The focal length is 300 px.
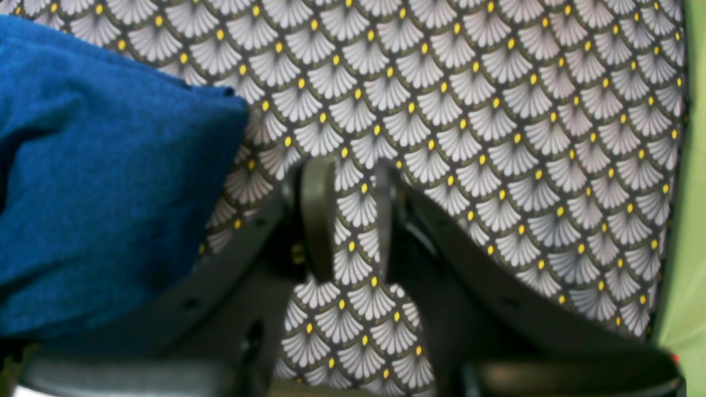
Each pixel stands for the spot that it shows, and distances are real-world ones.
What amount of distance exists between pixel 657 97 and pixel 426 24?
17.4cm

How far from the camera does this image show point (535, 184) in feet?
0.678

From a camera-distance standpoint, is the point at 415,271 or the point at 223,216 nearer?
the point at 415,271

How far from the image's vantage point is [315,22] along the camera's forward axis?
19.7 centimetres

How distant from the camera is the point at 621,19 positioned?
8.25 inches

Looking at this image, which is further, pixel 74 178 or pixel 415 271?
pixel 74 178

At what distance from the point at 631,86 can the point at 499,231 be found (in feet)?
0.459

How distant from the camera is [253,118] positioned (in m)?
0.195

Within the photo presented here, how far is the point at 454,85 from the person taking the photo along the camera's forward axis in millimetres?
203

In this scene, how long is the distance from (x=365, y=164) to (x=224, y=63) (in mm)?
112

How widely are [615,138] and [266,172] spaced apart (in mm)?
243

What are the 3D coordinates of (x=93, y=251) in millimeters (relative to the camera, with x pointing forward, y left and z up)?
(157, 137, -27)

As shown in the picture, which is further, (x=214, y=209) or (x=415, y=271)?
(x=214, y=209)

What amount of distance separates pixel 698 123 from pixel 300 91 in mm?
282

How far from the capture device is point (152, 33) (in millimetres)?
191

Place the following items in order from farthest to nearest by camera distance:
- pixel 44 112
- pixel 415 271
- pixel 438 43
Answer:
pixel 438 43 → pixel 44 112 → pixel 415 271

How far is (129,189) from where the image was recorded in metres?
0.159

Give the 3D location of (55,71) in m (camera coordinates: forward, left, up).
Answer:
(0.157, 0.157, 0.068)

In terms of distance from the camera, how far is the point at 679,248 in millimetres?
211

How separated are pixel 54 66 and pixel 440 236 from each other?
213 mm

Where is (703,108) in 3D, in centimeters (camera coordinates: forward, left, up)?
(21.0, -24.9, 6.5)

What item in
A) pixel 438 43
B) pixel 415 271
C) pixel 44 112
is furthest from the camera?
pixel 438 43

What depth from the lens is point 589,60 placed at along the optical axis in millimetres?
209
